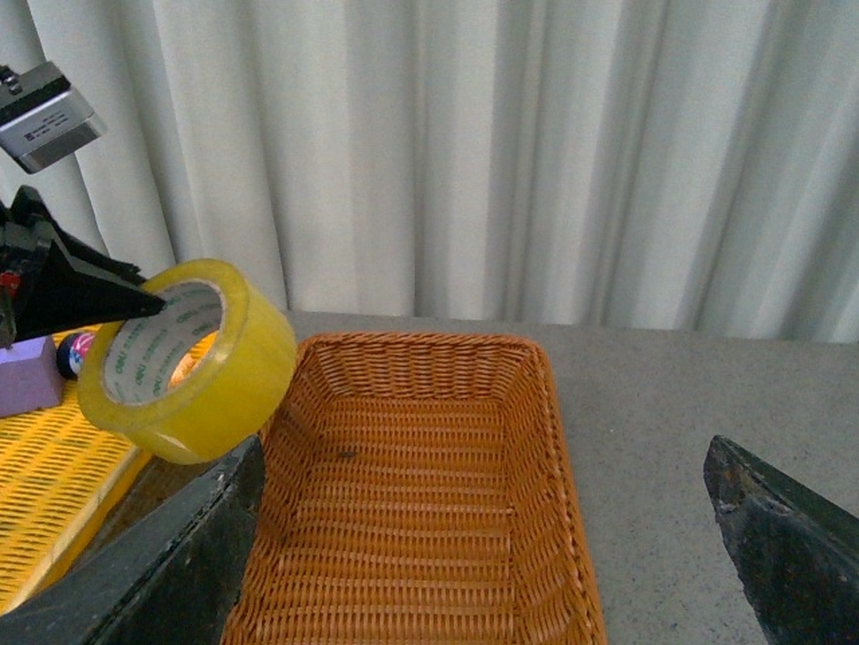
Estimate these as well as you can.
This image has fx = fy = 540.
**Question:** Camera stays still; the tape moves. Right or left to be horizontally centred?
**Answer:** Right.

**Question:** Does the basket at pixel 422,520 have to be pushed rightward to align with the gripper, assuming the gripper remains in place? Return a boolean.
**Answer:** True

**Question:** Considering only the vertical axis of the image, is the basket at pixel 422,520 down or up from the tape?
**Answer:** Down.

**Question:** Does sliding the basket at pixel 422,520 across to the tape bring it closer to the camera or take it farther from the camera?
**Answer:** Closer.

